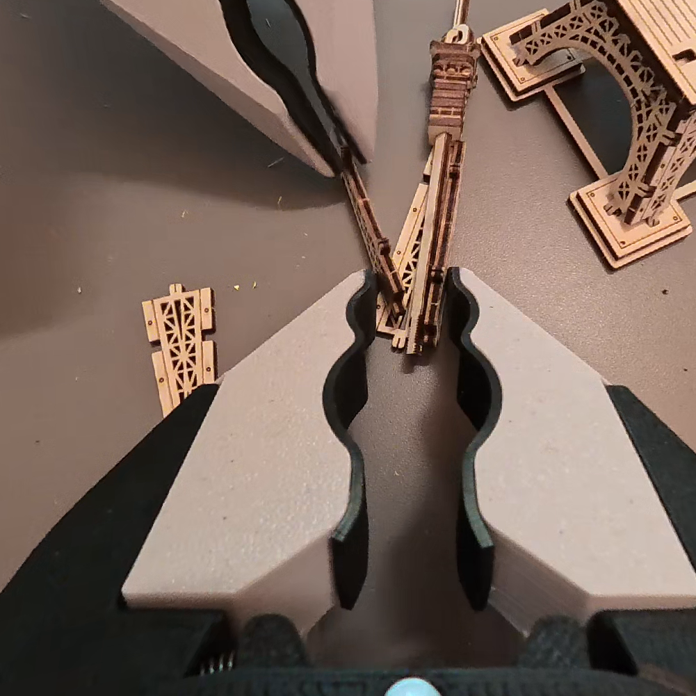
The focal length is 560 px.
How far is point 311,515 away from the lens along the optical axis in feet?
0.24

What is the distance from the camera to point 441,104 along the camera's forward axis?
15.3cm

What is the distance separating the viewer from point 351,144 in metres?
0.15

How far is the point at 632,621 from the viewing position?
59 mm

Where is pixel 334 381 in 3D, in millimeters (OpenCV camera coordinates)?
(-2, 6, 97)

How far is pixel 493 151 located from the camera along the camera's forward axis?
0.16 meters

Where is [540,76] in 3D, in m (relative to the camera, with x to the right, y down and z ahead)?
(0.058, -0.080, 0.156)

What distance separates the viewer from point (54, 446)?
15.8 cm

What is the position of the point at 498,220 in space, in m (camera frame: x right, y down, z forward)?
(0.044, -0.037, 0.155)

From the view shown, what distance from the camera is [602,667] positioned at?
6.2 centimetres

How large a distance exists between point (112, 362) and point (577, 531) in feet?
0.43

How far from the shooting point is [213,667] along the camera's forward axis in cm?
6.6

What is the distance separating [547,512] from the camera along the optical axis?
0.07m
